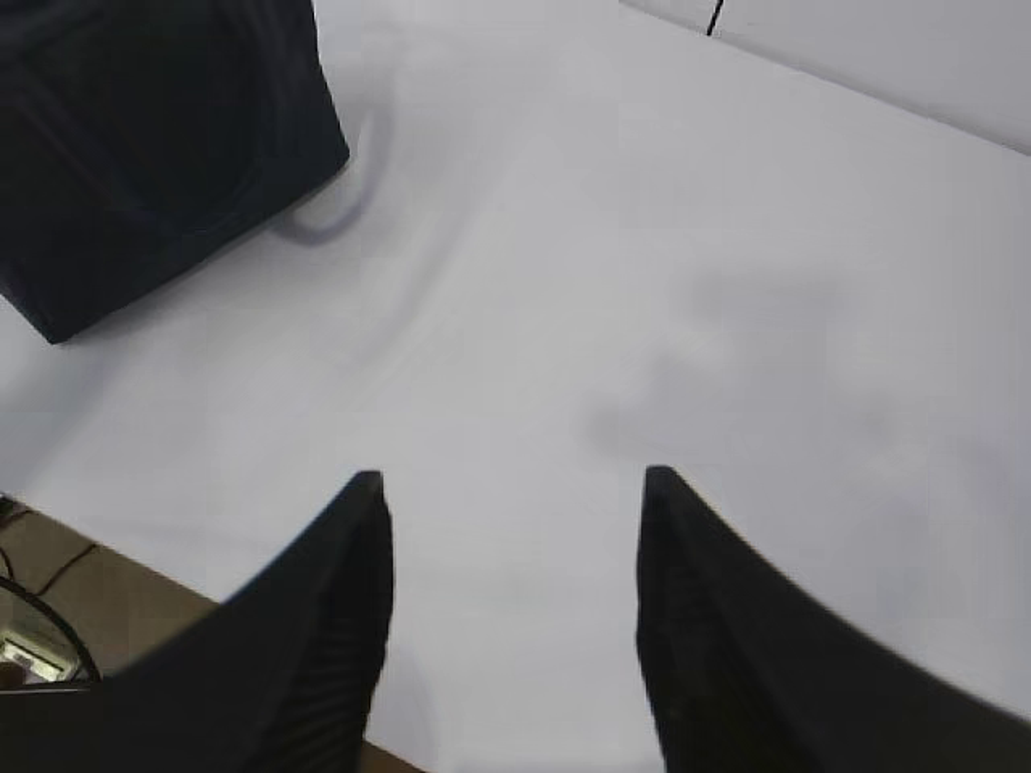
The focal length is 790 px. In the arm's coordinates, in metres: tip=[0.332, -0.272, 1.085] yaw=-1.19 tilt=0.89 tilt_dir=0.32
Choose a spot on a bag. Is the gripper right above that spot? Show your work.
Bag: pixel (163, 124)
Going straight down, the gripper lands at: (450, 687)
Gap right in the image ≈ -0.161 m
Gap up in the image ≈ 0.270 m
Image right, in the arm's axes = (cos(yaw), sin(yaw)) = (cos(-1.19), sin(-1.19)) = (0.372, -0.928)
Image up, in the arm's axes = (-sin(yaw), cos(yaw)) = (0.928, 0.372)
Move = gap right × image right + gap up × image up = -0.161 × (0.372, -0.928) + 0.270 × (0.928, 0.372) = (0.191, 0.250) m
New position = tip + move = (0.332, -0.272) + (0.191, 0.250) = (0.523, -0.022) m
Distance to move = √(0.191² + 0.250²) = 0.315 m
Lined up (within 0.02 m)? 0.315 ≥ 0.02, so no
